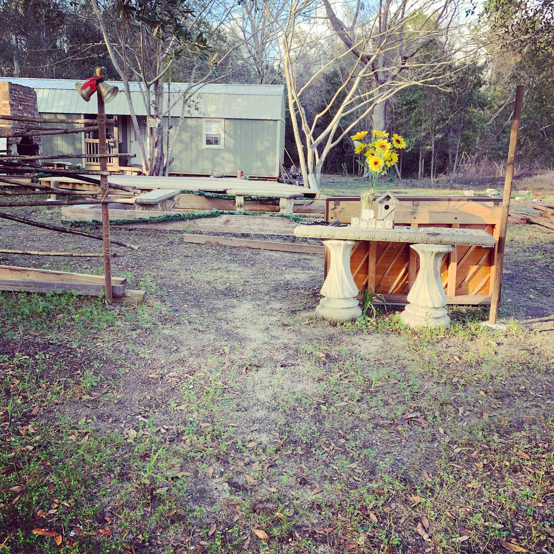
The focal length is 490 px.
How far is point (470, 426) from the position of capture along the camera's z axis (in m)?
2.98

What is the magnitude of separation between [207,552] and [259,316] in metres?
2.95

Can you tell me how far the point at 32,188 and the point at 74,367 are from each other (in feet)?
6.10

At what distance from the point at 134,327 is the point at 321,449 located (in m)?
2.31

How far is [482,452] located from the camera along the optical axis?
272 centimetres

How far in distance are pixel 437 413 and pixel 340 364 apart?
2.92 feet

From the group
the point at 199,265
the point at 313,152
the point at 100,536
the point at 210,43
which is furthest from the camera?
the point at 210,43

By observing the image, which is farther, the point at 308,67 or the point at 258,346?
the point at 308,67

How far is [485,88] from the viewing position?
2528 cm

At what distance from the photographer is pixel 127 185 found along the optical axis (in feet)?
34.1

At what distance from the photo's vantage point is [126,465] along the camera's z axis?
101 inches

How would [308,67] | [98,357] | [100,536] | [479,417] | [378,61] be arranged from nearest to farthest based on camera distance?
[100,536], [479,417], [98,357], [378,61], [308,67]

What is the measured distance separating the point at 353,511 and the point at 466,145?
80.7 ft

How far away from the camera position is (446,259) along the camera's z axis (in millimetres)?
5059

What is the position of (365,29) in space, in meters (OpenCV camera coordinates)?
(2.89, -8.08, 16.05)

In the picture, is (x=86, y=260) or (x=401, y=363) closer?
(x=401, y=363)

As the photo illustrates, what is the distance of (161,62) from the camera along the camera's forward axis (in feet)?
45.5

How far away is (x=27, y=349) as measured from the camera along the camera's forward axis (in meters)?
3.78

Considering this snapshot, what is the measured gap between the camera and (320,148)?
2995 centimetres

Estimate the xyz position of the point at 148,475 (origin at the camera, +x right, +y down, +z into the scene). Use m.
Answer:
(-0.65, 1.00, 2.48)

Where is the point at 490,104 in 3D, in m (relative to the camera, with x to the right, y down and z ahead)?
(10.12, -8.21, 23.34)

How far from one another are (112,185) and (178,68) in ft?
63.0

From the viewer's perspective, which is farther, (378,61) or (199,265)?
(378,61)
